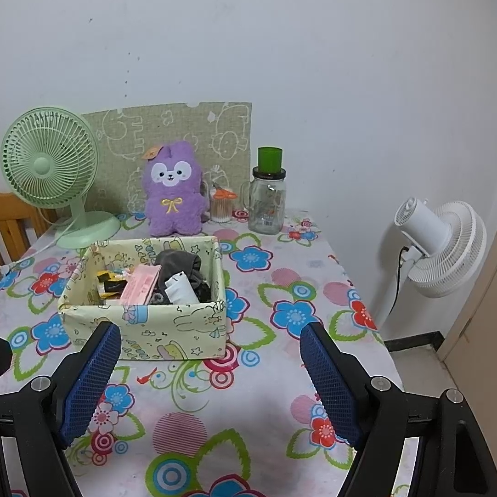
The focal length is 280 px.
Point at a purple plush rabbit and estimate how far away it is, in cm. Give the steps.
Pixel: (172, 177)
Edges: (147, 196), (200, 185)
Apparent size = √((200 − 147)² + (196 − 185)²) = 54 px
Actual size ≈ 12.3 cm
Distance from the camera = focal length × actual size / apparent size = 280 × 12.3 / 54 = 63.8 cm
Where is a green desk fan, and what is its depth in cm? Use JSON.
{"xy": [49, 159], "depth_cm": 45.3}
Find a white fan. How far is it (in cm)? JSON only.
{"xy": [447, 236], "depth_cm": 54.4}
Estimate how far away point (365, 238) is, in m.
0.782
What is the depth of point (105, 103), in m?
0.604
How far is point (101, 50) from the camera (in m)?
0.527
